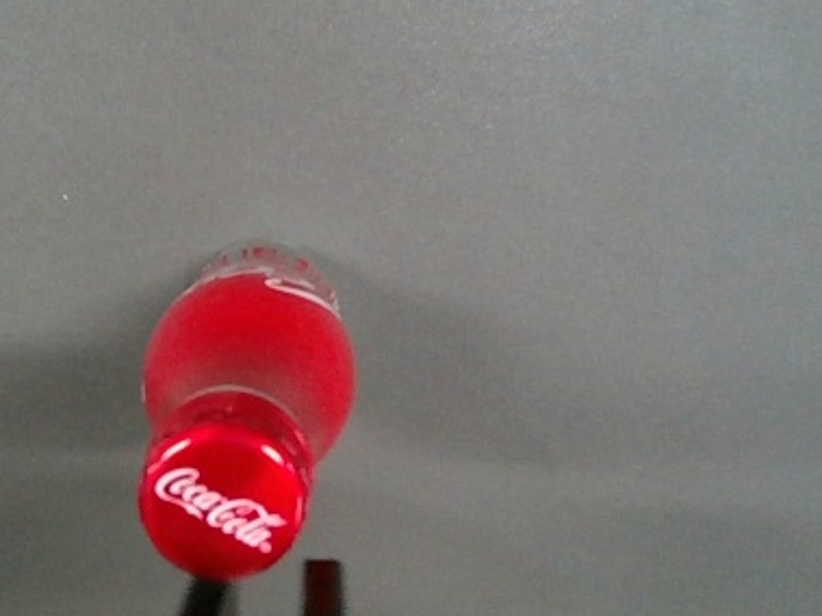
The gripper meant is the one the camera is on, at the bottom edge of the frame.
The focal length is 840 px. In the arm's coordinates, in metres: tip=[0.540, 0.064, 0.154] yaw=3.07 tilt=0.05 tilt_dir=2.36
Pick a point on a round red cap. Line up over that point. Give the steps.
Round red cap: pixel (226, 491)
Going straight down, the gripper lands at: (271, 392)
Gap right in the image: about -0.003 m
Gap up in the image: about 0.033 m, ignoring height (the point only appears below the landing spot because of the viewpoint)
Image right, in the arm's axes = (cos(yaw), sin(yaw)) = (cos(3.07), sin(3.07)) = (-0.997, 0.072)
Image up, in the arm's axes = (-sin(yaw), cos(yaw)) = (-0.072, -0.997)
Move = gap right * image right + gap up * image up = -0.003 * (-0.997, 0.072) + 0.033 * (-0.072, -0.997) = (0.001, -0.033) m
New position = tip + move = (0.540, 0.064) + (0.001, -0.033) = (0.541, 0.031) m
Length of the move = sqrt(0.001^2 + (-0.033)^2) = 0.033 m
Lined up before the move (within 0.02 m)? 0.033 >= 0.02, so no
